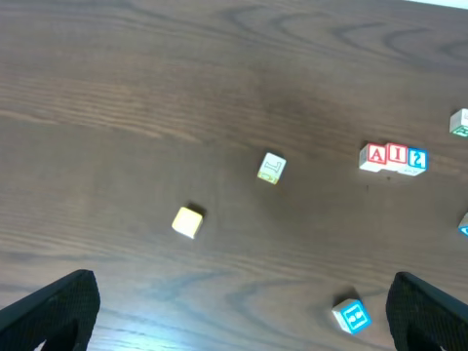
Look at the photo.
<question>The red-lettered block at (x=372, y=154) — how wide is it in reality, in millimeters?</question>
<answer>About 37mm</answer>
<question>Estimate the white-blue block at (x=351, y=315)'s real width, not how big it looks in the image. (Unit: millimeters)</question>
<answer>About 37mm</answer>
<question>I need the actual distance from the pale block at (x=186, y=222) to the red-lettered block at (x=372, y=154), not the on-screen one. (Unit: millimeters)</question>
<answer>About 283mm</answer>
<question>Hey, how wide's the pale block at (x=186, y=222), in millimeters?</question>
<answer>About 33mm</answer>
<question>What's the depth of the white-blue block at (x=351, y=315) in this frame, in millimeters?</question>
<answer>About 392mm</answer>
